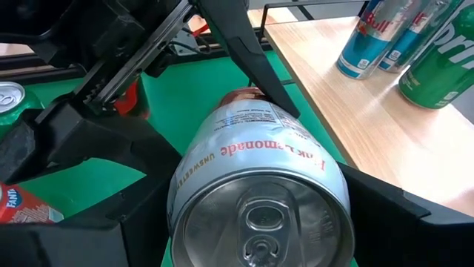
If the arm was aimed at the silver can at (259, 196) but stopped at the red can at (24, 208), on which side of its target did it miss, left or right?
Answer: left
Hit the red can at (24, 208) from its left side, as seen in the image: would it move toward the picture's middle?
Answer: yes
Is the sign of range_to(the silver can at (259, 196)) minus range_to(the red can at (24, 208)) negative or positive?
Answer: negative
